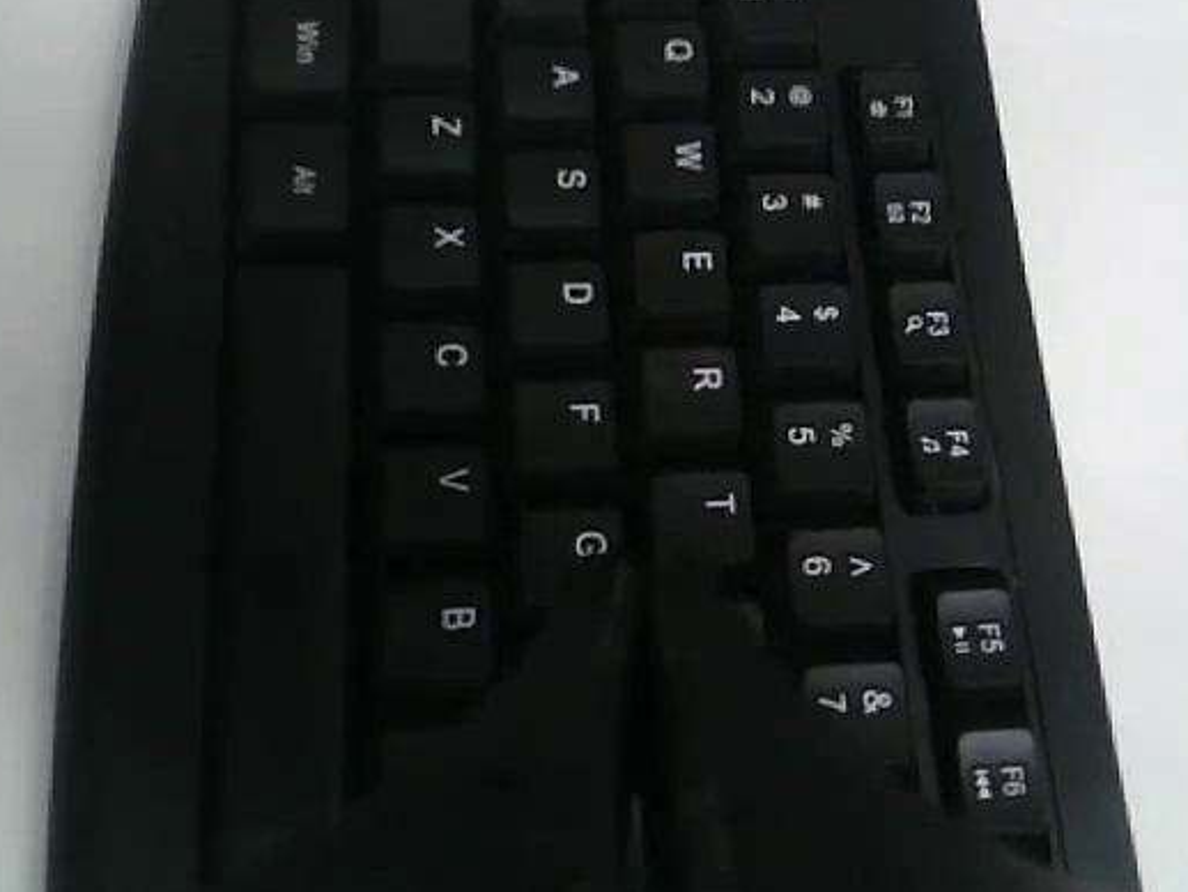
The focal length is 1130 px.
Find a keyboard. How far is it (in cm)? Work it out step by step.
Position in the image: (564, 224)
Opposite edges: (84, 429), (1037, 361)
Span in pixels = sqrt((1037 - 84)**2 + (429 - 361)**2) = 955 px
Real span ~ 14.4 cm
Distance from the camera = focal length * real span / span in pixels = 1130 * 14.4 / 955 = 17.0 cm
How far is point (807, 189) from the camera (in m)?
0.180
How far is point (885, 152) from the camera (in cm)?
18.4
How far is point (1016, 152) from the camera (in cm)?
21.3
